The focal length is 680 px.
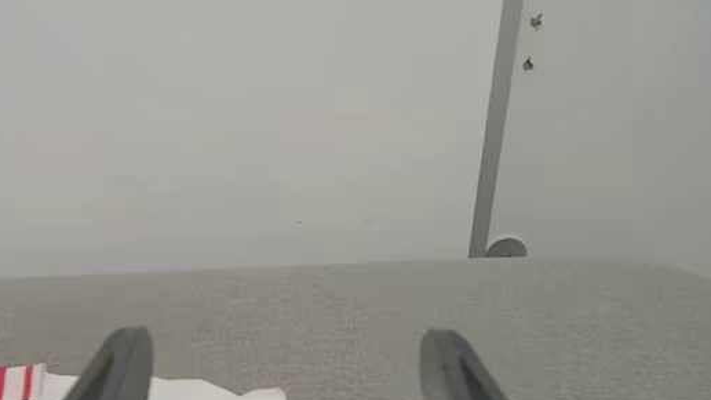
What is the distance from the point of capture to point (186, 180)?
594 mm

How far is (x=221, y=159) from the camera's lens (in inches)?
23.31

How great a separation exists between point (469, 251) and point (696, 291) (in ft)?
0.757

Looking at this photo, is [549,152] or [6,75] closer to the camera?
[6,75]

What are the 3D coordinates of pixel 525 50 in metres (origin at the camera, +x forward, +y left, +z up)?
(0.659, -0.153, 0.134)

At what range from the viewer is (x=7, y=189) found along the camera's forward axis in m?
0.570

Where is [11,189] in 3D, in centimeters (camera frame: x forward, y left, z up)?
(57.0, 29.8, 1.1)

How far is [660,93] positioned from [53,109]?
556 millimetres

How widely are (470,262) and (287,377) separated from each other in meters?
0.192

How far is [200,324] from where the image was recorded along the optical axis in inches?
14.71

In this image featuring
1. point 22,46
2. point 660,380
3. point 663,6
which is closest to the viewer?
point 660,380

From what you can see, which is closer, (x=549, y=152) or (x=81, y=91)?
(x=81, y=91)

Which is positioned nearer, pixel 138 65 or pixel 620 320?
pixel 620 320

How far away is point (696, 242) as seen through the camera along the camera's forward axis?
772 mm

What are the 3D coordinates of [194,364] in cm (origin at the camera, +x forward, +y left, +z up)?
(33.5, 8.1, -8.3)

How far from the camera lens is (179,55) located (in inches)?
21.79

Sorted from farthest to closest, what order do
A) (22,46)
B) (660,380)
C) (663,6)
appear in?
1. (663,6)
2. (22,46)
3. (660,380)

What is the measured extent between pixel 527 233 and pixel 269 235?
283 mm

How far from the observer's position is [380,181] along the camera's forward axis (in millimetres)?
626

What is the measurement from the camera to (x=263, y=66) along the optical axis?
0.569m

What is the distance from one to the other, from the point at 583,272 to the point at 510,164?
24.2 cm

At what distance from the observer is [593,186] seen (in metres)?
0.728

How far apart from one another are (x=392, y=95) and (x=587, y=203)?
0.876 feet
